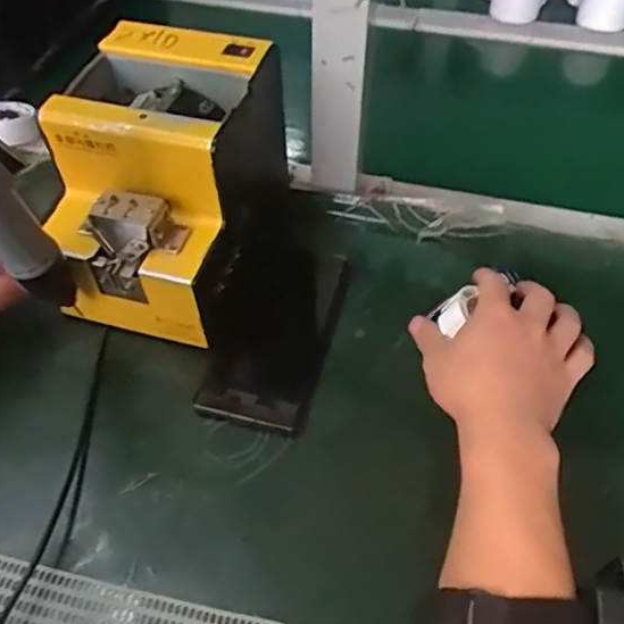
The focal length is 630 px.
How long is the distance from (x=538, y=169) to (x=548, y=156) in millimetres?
22

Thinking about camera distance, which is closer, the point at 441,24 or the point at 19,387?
the point at 19,387

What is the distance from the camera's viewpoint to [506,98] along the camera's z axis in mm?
824

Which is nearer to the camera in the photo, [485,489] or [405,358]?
[485,489]

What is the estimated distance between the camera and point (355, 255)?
52.8 centimetres

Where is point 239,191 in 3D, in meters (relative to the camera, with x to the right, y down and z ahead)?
(-0.051, -0.085, 0.447)

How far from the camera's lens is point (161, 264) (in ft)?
1.374

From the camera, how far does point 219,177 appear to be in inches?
16.24

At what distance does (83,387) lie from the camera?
46.5 centimetres

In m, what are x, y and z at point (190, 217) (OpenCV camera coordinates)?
(-0.085, -0.066, 0.441)

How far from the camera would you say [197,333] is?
454 millimetres

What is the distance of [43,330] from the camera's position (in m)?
0.453

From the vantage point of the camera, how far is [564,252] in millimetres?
510

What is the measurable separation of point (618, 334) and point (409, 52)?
32.15 inches

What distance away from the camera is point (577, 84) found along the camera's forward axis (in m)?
0.798

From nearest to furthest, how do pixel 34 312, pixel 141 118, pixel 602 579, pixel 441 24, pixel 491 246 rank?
pixel 602 579 → pixel 141 118 → pixel 34 312 → pixel 491 246 → pixel 441 24

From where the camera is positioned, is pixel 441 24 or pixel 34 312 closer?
pixel 34 312

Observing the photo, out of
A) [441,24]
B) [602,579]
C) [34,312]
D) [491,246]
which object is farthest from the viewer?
[441,24]

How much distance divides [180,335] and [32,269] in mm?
114

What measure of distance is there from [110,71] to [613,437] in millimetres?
440

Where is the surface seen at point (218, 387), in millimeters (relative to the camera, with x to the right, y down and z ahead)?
(-70, 56, 475)

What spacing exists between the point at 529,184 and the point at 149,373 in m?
0.624

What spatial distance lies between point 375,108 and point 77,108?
0.831 metres
